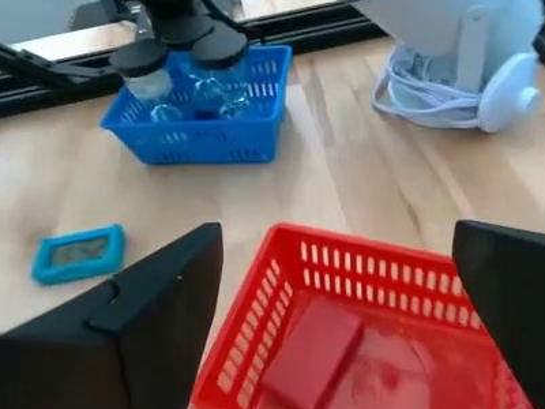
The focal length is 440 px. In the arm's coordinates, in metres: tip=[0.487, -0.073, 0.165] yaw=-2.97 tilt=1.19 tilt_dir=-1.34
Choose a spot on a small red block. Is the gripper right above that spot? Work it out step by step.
Small red block: pixel (323, 337)
Spot straight below the gripper: below the image
Error right in the image ≈ -0.021 m
Error up in the image ≈ 0.055 m
Image right, in the arm's axes = (cos(yaw), sin(yaw)) = (cos(-2.97), sin(-2.97)) = (-0.985, -0.171)
Image up, in the arm's axes = (-sin(yaw), cos(yaw)) = (0.171, -0.985)
Move = error right × image right + error up × image up = -0.021 × (-0.985, -0.171) + 0.055 × (0.171, -0.985) = (0.030, -0.051) m
Goal = tip + move = (0.487, -0.073) + (0.030, -0.051) = (0.517, -0.124) m
Length of the move = √(0.030² + (-0.051)²) = 0.059 m
Lined up (within 0.02 m)? 0.059 ≥ 0.02, so no
